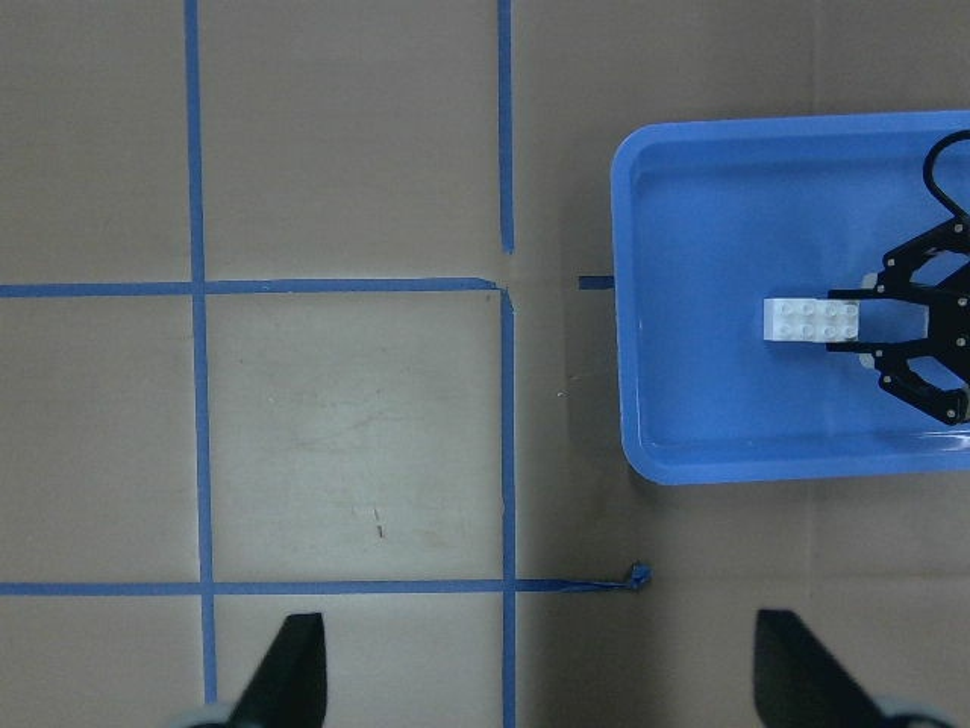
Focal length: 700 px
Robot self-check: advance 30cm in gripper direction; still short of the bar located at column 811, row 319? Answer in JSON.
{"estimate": true}

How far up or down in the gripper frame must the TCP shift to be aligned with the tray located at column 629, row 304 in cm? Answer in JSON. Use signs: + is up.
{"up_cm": 6.3}

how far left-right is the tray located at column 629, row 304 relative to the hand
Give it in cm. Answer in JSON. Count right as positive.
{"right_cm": 8.8}

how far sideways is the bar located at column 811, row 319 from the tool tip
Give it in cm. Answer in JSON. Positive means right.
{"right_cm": 22.6}

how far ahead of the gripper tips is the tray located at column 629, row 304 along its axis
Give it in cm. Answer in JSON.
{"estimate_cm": 36.8}

